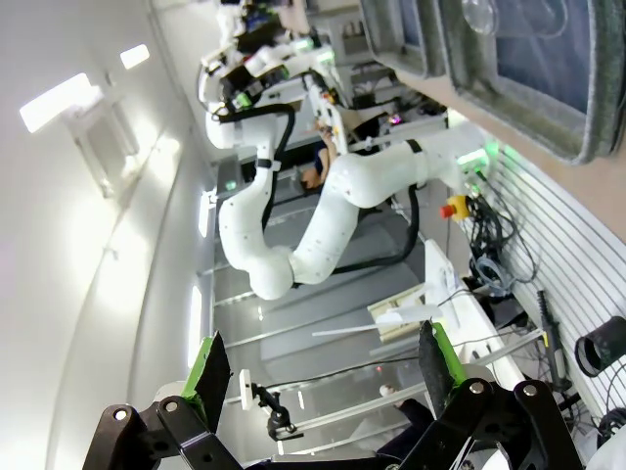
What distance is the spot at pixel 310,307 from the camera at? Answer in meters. Maybe 3.698 meters.
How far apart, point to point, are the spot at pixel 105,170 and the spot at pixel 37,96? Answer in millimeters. Somewhere around 900 millimeters.
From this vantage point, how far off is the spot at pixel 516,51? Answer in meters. I'd estimate 0.389 meters.
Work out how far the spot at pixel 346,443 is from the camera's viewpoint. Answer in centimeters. Its depth is about 246.6 centimeters.
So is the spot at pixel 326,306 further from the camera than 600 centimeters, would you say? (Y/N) N
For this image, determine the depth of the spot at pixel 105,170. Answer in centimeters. The camera is 258.0 centimeters from the spot at pixel 105,170.
